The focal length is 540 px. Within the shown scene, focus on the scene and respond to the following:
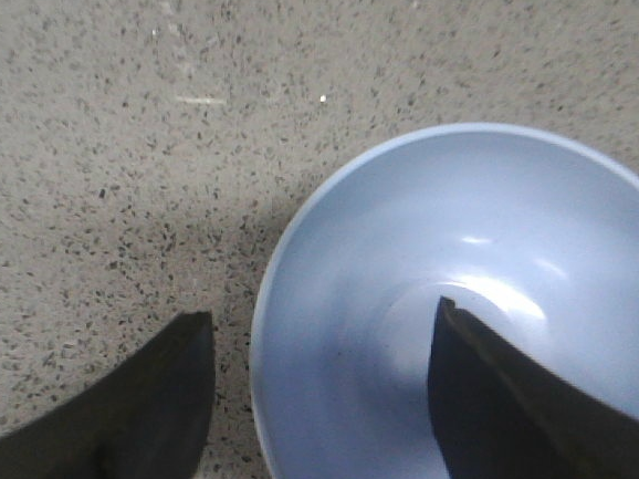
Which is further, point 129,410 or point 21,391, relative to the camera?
point 21,391

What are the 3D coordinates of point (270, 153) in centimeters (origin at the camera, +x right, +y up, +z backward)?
(-1.9, 3.4, -21.3)

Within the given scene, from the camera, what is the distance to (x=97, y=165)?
208mm

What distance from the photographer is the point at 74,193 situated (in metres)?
0.205

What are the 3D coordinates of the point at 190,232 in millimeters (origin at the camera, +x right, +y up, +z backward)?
(-48, 3, -203)

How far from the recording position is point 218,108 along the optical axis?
21.6 centimetres

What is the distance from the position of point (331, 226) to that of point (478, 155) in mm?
51

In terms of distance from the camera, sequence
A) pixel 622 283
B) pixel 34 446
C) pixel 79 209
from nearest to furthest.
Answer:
pixel 34 446, pixel 622 283, pixel 79 209

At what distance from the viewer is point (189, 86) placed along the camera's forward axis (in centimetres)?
21.8

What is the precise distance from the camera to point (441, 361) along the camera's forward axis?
113 mm

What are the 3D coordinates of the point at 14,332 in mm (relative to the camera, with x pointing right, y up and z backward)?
(-105, -32, -191)

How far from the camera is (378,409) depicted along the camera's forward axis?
0.184 metres

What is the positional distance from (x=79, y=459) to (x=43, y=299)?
0.146 meters

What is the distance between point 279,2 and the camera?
0.758ft

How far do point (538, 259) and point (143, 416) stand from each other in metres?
0.153

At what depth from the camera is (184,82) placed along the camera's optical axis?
21.9cm

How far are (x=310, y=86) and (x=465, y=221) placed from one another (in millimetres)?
85

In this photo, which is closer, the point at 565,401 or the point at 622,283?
the point at 565,401

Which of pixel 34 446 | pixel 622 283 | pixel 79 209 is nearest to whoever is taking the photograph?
pixel 34 446

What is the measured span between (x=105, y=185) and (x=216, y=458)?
0.349 feet

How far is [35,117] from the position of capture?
0.211 meters

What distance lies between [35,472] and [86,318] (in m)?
0.140
